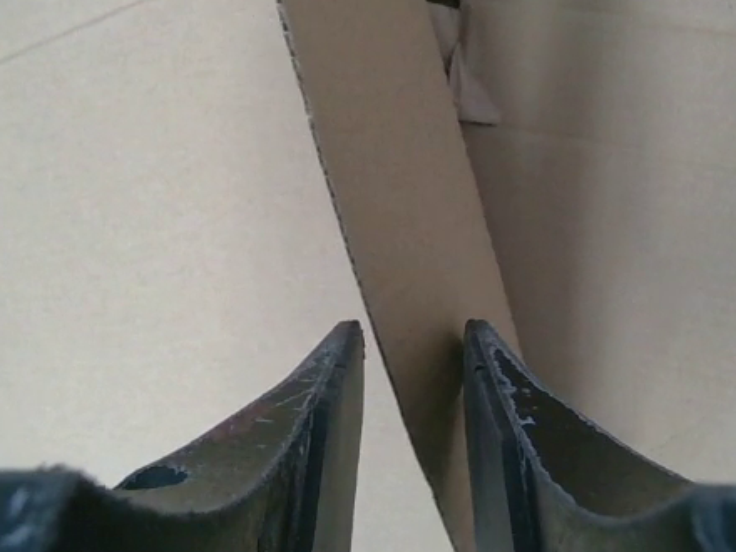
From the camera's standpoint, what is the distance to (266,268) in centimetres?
23.1

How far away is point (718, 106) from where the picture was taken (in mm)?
149

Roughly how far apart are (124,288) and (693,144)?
0.188 m

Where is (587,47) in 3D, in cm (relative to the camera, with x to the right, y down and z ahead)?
(4.9, -5.1, 15.4)

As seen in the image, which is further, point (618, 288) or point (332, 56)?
point (618, 288)

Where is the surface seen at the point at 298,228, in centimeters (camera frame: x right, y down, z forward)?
(-2.0, -1.5, 22.1)

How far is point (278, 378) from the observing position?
0.245 m

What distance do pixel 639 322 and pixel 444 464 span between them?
0.067m

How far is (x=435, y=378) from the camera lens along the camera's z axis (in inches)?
5.46

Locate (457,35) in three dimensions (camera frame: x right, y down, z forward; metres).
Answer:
(0.021, -0.056, 0.164)

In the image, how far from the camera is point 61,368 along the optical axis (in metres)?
0.291

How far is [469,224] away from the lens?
16.3cm

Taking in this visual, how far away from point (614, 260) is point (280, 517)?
124mm

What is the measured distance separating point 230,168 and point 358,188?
0.354 feet

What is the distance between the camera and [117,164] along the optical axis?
0.238m

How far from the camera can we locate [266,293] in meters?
0.234

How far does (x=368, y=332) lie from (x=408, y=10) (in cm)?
9.8

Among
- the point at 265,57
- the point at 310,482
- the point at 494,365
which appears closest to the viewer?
the point at 310,482

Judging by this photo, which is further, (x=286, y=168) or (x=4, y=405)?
(x=4, y=405)

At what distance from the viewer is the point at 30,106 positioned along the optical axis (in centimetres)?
24.5

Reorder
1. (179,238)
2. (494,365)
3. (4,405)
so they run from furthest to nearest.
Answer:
(4,405)
(179,238)
(494,365)

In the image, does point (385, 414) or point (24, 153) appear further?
point (24, 153)

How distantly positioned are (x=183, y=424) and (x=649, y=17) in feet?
0.688
